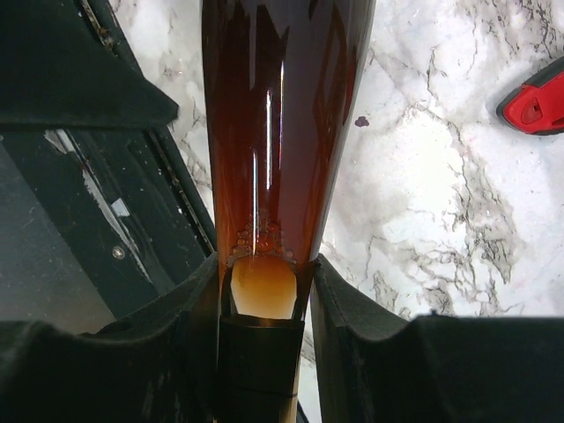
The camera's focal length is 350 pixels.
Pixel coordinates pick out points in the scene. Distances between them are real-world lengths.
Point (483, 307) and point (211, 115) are 0.273 m apart.
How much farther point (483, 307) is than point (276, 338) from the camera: 0.160 m.
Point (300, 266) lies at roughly 0.120 m from the camera.
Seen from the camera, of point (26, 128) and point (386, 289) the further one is point (386, 289).
